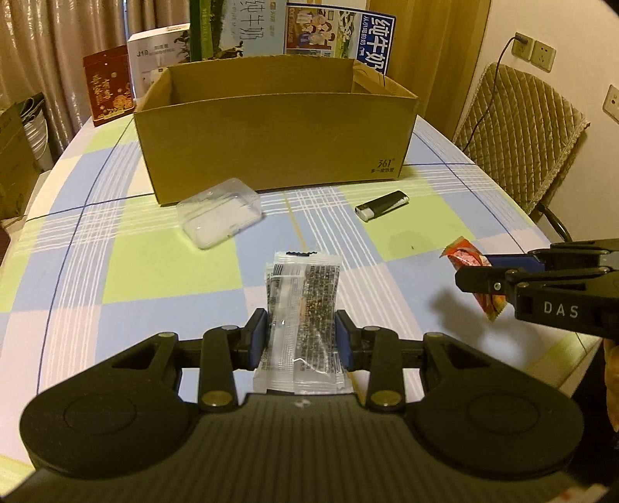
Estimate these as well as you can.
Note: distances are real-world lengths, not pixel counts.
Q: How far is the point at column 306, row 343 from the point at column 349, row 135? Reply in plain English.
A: 269 mm or so.
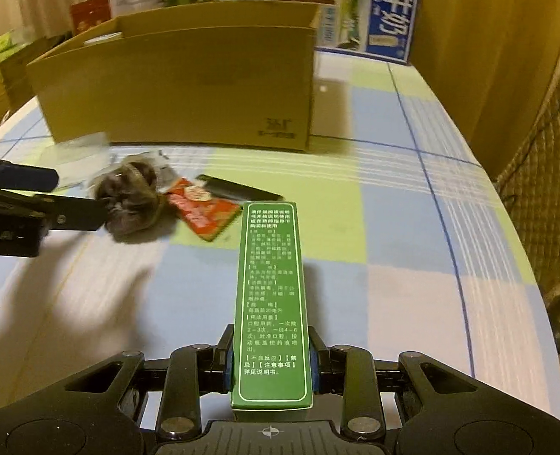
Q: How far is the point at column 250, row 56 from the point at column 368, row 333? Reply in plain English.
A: 240 mm or so.
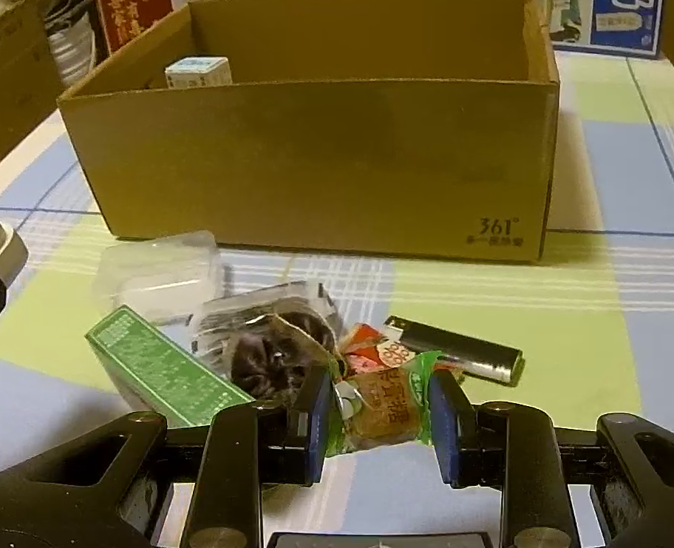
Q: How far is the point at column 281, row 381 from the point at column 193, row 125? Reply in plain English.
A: 173 mm or so.
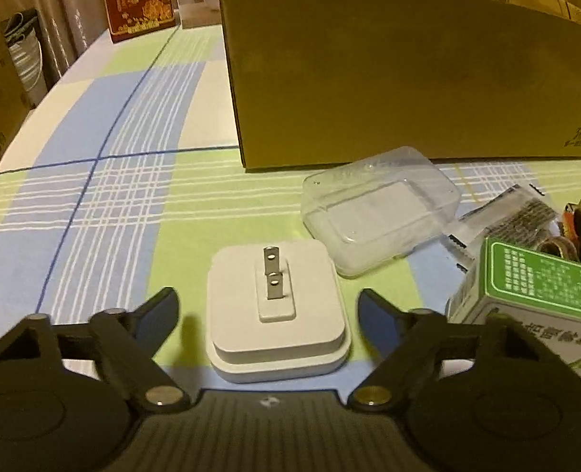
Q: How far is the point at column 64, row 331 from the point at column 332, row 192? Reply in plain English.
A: 157 mm or so.
